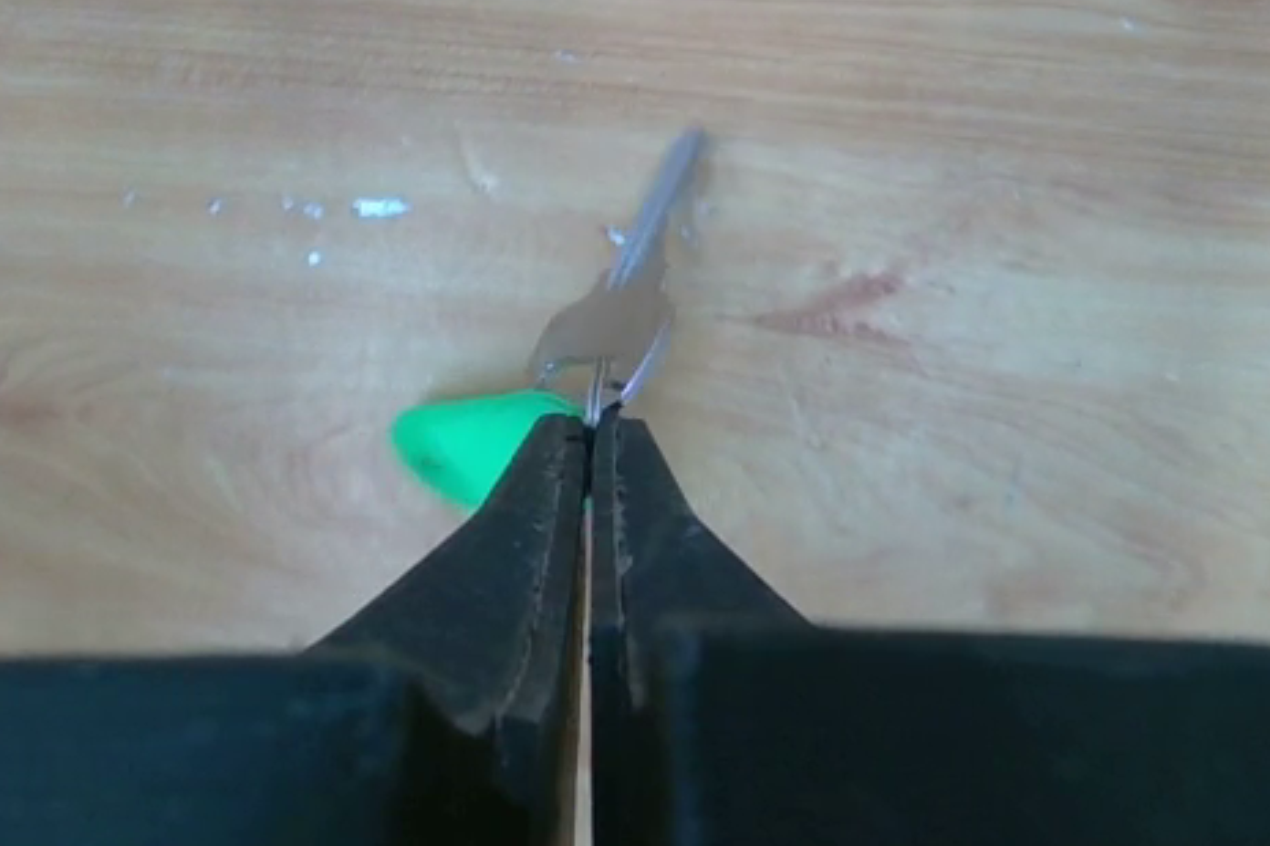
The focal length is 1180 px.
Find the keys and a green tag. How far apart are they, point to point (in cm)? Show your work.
Keys: pixel (633, 275), depth ≈ 18.4 cm
Green tag: pixel (466, 442), depth ≈ 18.3 cm
Gap in the image plane ≈ 3.7 cm
Depth gap = 18.4 − 18.3 = 0.1 cm
Total distance = √(gap in the image plane² + depth gap²) = √(3.7² + 0.1²) = 3.7 cm
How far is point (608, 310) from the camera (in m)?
0.185
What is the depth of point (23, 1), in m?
0.189
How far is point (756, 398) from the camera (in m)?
0.185
